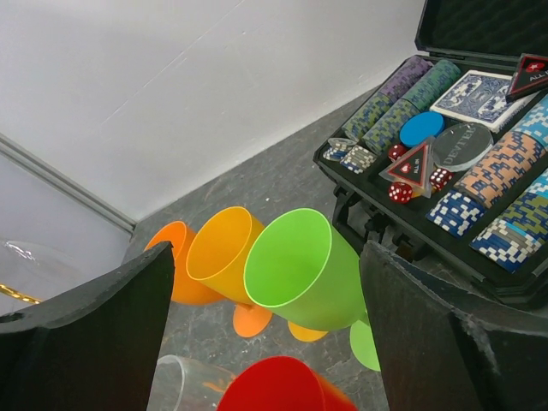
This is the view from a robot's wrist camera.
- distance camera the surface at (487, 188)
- The surface at (487, 188) sits about 31.8 cm away.
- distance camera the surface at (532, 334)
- The surface at (532, 334) sits about 5.4 cm away.
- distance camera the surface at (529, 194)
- The surface at (529, 194) sits about 28.9 cm away.
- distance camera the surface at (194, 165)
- The surface at (194, 165) sits about 85.1 cm away.
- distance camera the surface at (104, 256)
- The surface at (104, 256) sits about 95.3 cm away.
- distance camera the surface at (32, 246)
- The surface at (32, 246) sits about 81.9 cm away.
